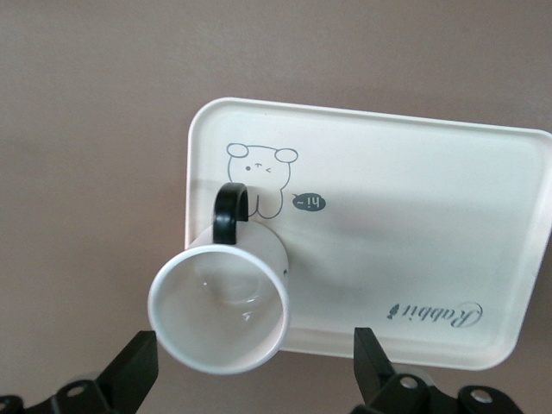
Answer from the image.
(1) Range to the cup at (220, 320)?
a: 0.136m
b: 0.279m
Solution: b
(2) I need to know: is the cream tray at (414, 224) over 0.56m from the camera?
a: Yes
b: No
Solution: b
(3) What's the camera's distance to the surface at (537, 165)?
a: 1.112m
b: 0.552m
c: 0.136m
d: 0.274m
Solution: d
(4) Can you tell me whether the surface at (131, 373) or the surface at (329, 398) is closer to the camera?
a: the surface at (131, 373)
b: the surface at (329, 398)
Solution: a
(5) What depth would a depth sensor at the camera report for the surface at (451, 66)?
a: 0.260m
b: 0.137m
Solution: a
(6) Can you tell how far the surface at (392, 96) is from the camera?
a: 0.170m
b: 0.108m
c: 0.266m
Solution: c
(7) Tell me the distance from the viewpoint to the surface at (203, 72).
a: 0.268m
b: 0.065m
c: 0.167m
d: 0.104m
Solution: a
